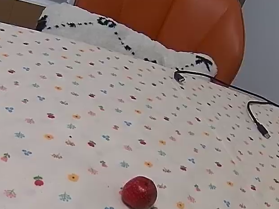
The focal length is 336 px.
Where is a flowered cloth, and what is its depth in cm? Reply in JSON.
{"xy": [20, 116], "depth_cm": 28.8}
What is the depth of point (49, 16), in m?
0.82
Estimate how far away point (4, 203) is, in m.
0.20
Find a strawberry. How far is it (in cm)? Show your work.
Location: (139, 193)
Endpoints: (127, 181), (152, 206)
Span in the image = √((152 - 127)² + (206 - 181)²) = 35 px
Physical span ≈ 2.6 cm
Depth = focal length · physical span / span in the image = 336 · 2.6 / 35 = 25.0 cm
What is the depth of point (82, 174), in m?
0.25
